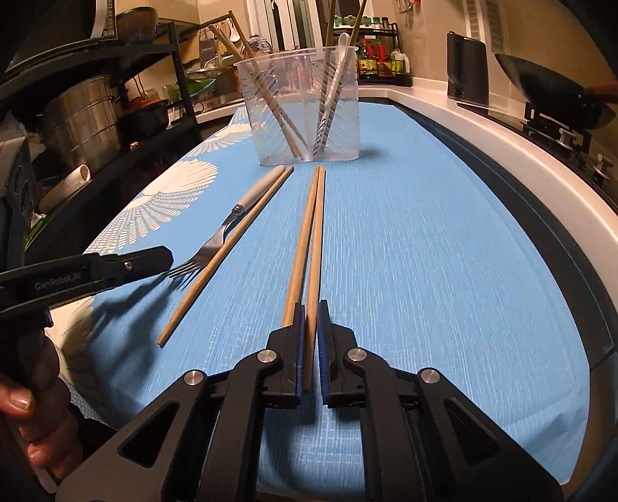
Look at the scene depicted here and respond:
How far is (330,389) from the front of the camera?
67 millimetres

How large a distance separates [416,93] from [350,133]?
0.576m

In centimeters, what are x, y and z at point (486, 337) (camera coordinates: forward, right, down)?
(9.8, 9.9, 4.7)

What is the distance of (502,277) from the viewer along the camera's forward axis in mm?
123

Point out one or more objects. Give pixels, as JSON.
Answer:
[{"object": "dark knife block", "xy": [467, 70]}, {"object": "clear utensil holder", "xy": [305, 112]}]

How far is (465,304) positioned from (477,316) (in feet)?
0.037

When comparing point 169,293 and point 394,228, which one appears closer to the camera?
point 169,293

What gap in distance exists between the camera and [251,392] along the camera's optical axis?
60mm

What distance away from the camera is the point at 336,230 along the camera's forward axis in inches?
7.12

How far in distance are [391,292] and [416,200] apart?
0.363 feet

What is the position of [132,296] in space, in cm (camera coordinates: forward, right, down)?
(15.2, -14.4, 3.5)

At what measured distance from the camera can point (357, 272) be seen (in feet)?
0.485

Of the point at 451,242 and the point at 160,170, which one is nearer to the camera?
the point at 451,242

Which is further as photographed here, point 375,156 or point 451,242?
point 375,156

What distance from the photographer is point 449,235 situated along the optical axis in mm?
161

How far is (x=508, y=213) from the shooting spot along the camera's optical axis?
171 mm

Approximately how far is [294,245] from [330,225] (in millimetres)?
35

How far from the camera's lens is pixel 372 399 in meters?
0.057
